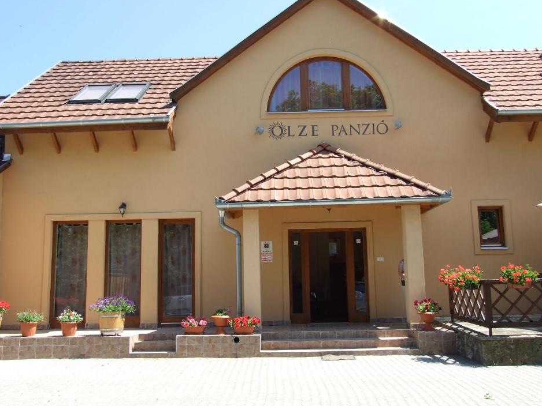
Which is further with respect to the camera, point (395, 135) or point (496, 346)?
point (395, 135)

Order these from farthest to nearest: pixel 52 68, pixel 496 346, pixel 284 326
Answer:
pixel 52 68 > pixel 284 326 > pixel 496 346

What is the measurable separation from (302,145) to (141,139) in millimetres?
3934

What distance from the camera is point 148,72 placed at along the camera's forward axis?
46.0 feet

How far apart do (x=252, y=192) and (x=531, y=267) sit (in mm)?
6844

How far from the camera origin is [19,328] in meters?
11.5

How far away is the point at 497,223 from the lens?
38.6 ft

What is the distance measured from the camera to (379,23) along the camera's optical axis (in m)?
12.1

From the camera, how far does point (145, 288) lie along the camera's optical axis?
11518mm

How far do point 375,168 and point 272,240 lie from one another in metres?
2.96

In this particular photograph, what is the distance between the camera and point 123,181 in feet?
39.1

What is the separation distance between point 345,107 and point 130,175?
18.0 feet

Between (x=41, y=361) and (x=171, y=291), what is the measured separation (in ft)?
10.3

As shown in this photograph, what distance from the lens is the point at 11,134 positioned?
11.7 m

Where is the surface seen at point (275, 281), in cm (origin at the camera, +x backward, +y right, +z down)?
(-1153, 12, 185)

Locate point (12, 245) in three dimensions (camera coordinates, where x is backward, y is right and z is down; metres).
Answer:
(-11.77, -6.14, 1.02)

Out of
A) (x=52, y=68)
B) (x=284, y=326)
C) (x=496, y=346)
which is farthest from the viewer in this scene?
(x=52, y=68)

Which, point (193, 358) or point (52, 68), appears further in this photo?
point (52, 68)

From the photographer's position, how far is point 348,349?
9453mm

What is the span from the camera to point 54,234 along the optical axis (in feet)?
39.1

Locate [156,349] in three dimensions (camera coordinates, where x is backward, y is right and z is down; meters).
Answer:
(-9.83, -2.27, 2.91)

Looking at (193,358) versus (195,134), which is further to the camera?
(195,134)

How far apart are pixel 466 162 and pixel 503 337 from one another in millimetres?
4764
